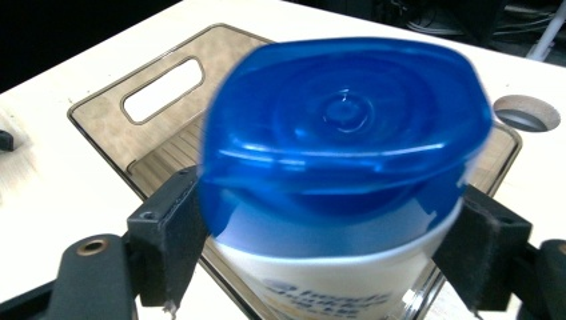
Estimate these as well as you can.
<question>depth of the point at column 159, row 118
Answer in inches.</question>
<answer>about 11.0 in</answer>
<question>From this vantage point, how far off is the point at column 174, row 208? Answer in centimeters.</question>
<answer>about 7.0 cm</answer>
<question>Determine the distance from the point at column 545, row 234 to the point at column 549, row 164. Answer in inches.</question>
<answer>about 2.5 in</answer>
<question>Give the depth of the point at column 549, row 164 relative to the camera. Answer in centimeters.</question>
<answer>about 22.1 cm</answer>
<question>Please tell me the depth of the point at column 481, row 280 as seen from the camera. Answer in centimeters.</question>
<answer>about 6.8 cm</answer>
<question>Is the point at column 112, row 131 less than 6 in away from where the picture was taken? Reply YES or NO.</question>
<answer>NO</answer>
